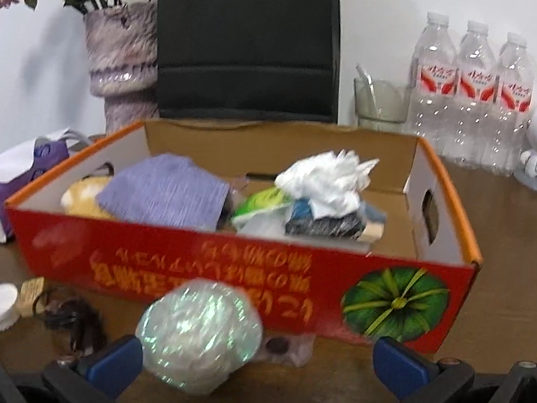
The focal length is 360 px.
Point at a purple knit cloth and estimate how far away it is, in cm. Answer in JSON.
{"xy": [166, 189], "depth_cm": 28.7}
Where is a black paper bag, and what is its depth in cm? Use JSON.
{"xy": [248, 18], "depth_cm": 39.2}
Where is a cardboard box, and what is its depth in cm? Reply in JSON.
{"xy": [407, 288], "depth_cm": 17.4}
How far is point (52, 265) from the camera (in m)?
0.251
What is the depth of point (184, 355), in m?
0.153
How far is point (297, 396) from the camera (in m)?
0.182
